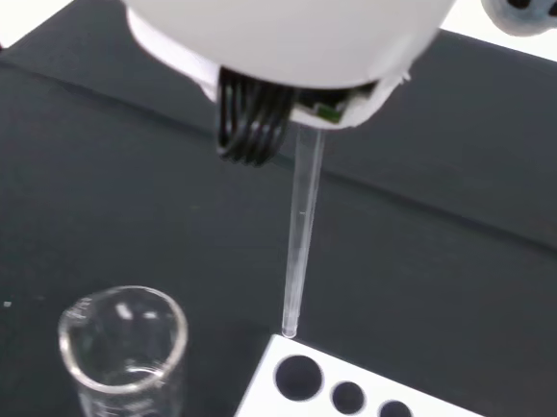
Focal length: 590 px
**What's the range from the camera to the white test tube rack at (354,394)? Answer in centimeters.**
35.3 cm

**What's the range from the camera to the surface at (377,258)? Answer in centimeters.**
52.0 cm

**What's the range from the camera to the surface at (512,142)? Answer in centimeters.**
64.5 cm

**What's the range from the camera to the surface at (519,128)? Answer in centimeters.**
66.3 cm

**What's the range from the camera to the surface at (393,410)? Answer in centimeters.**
34.9 cm

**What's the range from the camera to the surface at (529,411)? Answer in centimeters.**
44.1 cm

